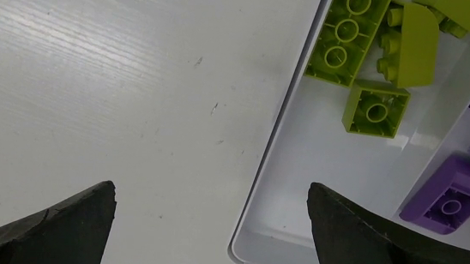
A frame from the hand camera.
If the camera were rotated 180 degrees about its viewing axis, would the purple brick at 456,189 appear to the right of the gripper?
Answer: no
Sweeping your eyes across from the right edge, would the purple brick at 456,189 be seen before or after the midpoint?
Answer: before
